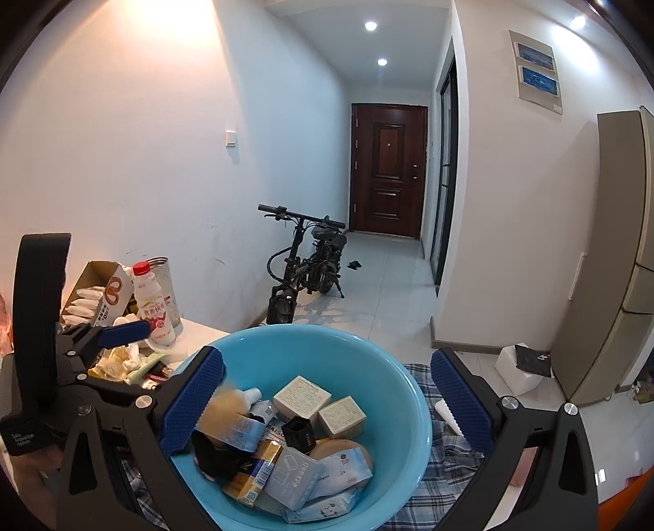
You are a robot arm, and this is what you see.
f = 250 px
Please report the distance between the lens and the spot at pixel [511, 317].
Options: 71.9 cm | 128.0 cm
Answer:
128.0 cm
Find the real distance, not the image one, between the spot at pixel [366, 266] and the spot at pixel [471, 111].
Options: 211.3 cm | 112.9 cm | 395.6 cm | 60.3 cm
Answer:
211.3 cm
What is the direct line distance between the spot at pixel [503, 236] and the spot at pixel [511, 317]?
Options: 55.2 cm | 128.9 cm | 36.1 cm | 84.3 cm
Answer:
55.2 cm
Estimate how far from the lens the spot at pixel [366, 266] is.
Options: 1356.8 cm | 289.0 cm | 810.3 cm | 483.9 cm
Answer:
289.0 cm
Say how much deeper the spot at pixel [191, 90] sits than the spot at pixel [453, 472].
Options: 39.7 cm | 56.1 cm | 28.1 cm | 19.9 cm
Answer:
56.1 cm
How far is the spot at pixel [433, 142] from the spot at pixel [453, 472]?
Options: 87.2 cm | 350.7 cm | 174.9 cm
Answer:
350.7 cm
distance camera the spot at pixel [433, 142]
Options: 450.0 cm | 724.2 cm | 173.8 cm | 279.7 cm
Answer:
279.7 cm
